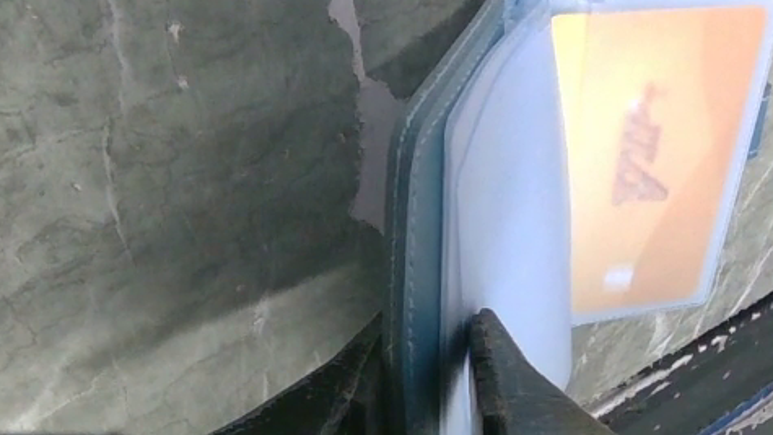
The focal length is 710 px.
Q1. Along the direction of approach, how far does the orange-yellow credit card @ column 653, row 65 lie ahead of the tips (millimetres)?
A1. Still 52 millimetres.

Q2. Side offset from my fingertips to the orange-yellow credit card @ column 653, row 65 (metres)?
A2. Looks like 0.05 metres right.

